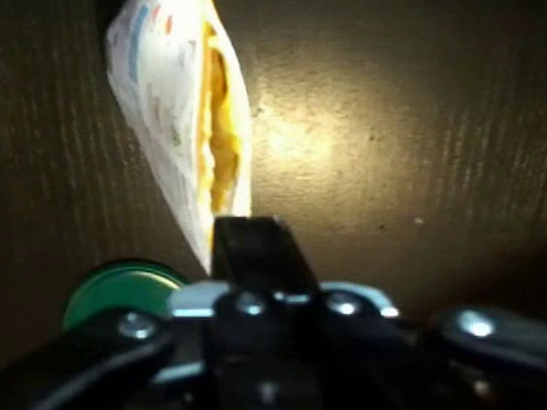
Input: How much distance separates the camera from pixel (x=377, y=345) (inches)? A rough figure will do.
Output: 5
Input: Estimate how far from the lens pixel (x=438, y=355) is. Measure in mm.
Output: 121
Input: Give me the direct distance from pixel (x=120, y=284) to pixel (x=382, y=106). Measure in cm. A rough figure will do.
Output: 18
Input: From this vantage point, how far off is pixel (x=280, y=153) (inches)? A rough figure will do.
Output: 19
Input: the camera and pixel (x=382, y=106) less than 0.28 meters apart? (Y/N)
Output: N
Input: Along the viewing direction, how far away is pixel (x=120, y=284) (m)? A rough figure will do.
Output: 0.48
